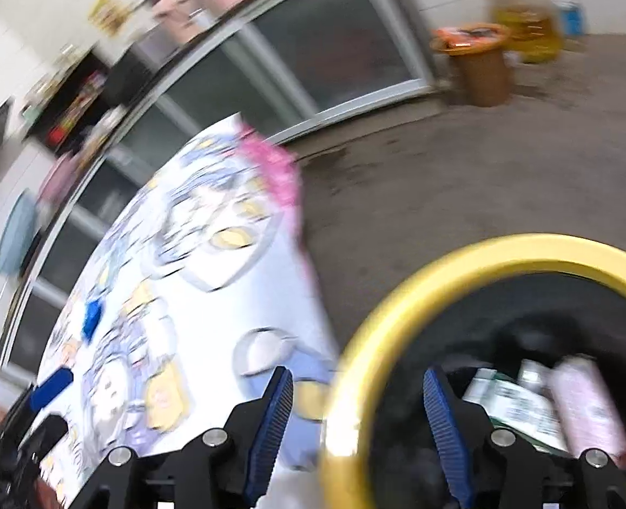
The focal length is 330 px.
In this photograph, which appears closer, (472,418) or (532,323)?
(472,418)

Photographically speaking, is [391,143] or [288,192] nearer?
[288,192]

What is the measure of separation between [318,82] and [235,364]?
1193mm

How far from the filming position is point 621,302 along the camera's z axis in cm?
15.3

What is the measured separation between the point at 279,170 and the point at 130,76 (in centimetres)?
144.3

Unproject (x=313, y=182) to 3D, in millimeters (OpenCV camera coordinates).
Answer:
(-2, -293, 1335)

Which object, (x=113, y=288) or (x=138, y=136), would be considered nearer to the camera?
(x=113, y=288)

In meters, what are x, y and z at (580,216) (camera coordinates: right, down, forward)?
(0.646, -0.113, 0.619)

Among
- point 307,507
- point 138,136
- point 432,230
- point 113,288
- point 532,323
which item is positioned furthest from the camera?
point 138,136

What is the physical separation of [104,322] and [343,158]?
3.529 ft

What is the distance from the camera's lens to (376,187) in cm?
109.6

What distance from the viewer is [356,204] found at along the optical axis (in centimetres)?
110.3

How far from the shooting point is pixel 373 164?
3.865 ft

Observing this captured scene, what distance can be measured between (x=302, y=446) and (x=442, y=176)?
927 mm

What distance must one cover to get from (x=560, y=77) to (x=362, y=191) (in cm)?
94.3

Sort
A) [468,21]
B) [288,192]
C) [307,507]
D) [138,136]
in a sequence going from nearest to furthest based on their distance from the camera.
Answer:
[307,507] → [288,192] → [468,21] → [138,136]

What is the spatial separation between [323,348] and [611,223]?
751 mm

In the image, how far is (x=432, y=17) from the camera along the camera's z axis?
3.997 feet

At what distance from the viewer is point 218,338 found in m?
0.280

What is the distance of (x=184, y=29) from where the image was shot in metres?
1.324

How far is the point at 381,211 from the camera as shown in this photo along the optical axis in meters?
1.020

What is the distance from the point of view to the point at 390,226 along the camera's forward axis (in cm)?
96.1

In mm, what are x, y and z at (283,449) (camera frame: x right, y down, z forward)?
(-25, 136, 206)
